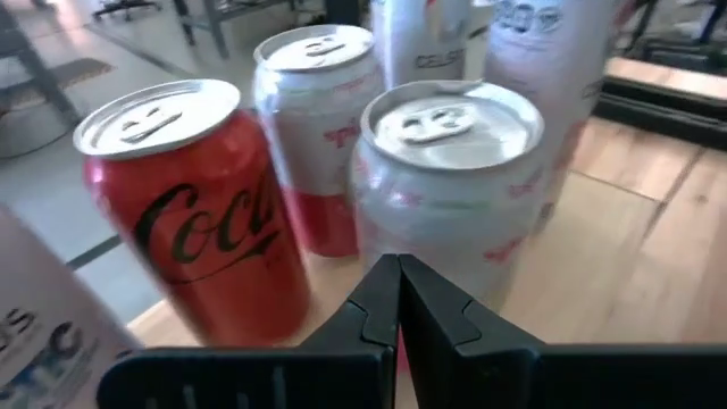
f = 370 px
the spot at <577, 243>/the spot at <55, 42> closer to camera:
the spot at <577, 243>
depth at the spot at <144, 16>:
3.99 m
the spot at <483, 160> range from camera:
0.11 m
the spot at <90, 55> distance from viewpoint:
3.25 m
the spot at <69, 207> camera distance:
1.72 m
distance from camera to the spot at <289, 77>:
0.16 m
